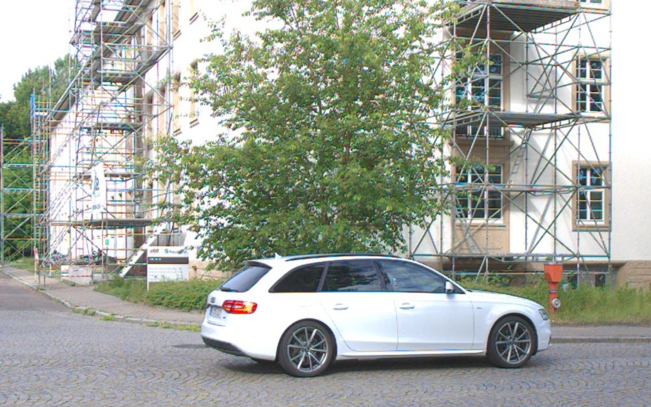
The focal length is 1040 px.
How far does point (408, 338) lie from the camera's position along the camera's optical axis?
12819mm

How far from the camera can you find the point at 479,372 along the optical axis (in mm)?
12860

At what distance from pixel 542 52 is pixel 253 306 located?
25050mm

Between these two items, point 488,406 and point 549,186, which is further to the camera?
point 549,186

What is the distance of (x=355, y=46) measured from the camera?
24579mm

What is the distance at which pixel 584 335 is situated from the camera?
1921 centimetres

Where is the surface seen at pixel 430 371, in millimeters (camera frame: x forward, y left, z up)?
(12773, -1291, -1969)

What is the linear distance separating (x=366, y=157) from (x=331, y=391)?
17.0 meters

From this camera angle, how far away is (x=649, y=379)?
40.1 feet

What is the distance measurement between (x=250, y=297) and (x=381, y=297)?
5.44 feet

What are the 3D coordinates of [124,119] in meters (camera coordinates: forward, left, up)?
(46.24, 8.94, 3.59)

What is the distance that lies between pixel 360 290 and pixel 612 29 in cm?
2609

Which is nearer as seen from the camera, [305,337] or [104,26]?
[305,337]

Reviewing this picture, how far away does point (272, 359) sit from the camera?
12.2 meters

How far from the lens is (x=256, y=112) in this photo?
25585 millimetres

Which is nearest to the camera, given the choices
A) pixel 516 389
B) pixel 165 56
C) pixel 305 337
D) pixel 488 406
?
pixel 488 406

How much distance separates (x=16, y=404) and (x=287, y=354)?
3.53 meters

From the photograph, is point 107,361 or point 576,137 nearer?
point 107,361

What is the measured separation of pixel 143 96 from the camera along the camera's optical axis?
154 ft

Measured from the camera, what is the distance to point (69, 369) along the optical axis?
12.6 metres

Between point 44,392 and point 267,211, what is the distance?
16.0 metres

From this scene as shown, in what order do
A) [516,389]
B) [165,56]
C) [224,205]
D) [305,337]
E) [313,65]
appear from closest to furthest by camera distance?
[516,389] < [305,337] < [313,65] < [224,205] < [165,56]

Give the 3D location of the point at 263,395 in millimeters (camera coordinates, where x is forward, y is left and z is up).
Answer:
(10869, 657, -1916)
